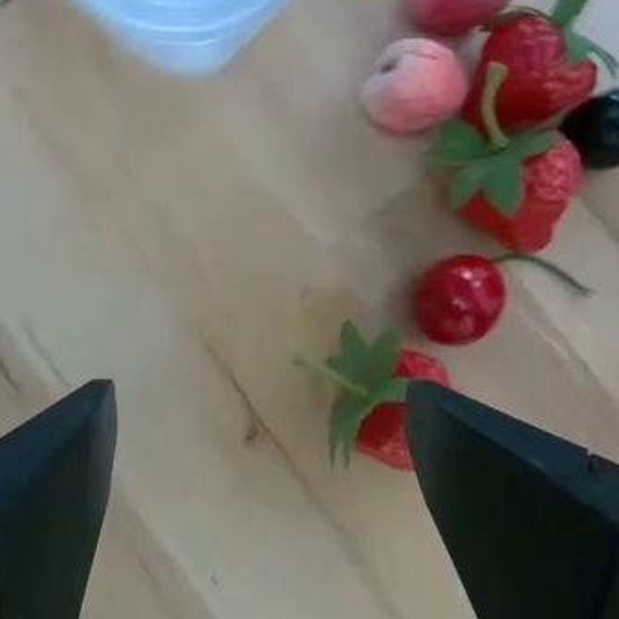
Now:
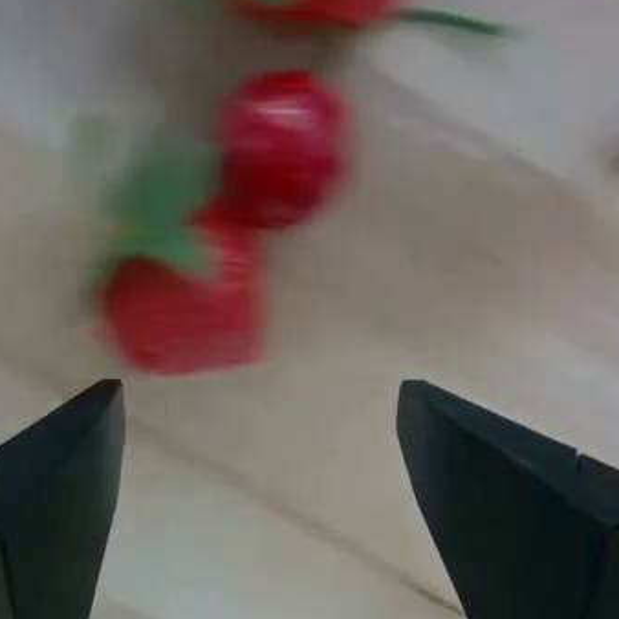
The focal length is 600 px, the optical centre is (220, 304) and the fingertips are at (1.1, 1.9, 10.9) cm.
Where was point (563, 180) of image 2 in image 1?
[610, 393]
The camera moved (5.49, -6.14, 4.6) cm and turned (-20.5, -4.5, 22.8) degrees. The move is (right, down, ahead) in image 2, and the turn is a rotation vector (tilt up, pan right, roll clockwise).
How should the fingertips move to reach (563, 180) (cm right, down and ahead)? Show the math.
Same point in image 1: (610, 393)
Lens distortion: small
Without the rotation = (610, 393) rotated by (20.5, 4.5, -22.8) degrees = (666, -10)
Shift in y = -10 − 180 = -190 px
Pixels from centre = -10 − 304 = -314 px
Depth = (focal length × move down − pixels from centre × move ahead) / shift = (600 × (-6.14) − (-314) × 4.6) / (-190) = (-3684 − (-1444.4)) / (-190) = -2239.6 / (-190) = 11.8 cm
Right of the camera = (x − centre x) × depth / focal length = (563 − 220) × 11.8 / 600 = 6.7 cm
Down from the camera = (y − centre y) × depth / focal length = (180 − 304) × 11.8 / 600 = -2.4 cm
Offset = (right, down, depth) − fingertips = (6.7, -2.4, 11.8) − (1.1, 1.9, 10.9) = (5.6, -4.3, 0.9) cm
Would the fingertips close on that exact spot? no
